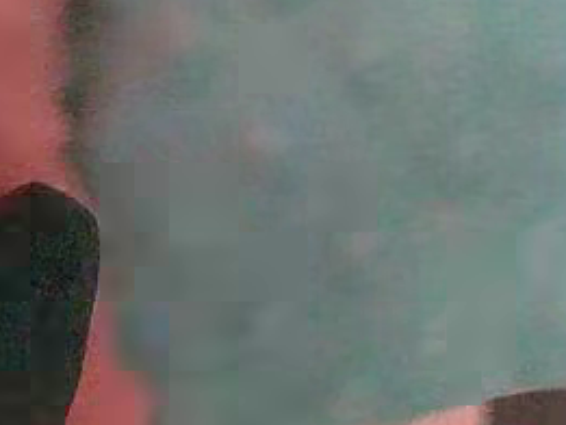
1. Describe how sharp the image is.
The image is blurry and blocky, with little fine detail.
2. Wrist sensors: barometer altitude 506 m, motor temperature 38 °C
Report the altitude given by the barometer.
The barometer gives an altitude of 506 m.
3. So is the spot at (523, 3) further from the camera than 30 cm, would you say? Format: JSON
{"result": false}
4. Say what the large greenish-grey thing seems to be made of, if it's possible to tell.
Possibly fabric, but too blurry to be sure
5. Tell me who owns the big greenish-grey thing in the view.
I can't tell who owns it from the photo.
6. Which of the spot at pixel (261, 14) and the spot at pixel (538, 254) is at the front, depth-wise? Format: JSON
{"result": "spot at pixel (261, 14)"}
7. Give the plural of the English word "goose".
Geese
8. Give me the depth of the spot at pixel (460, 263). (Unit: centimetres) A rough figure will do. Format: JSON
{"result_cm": 17}
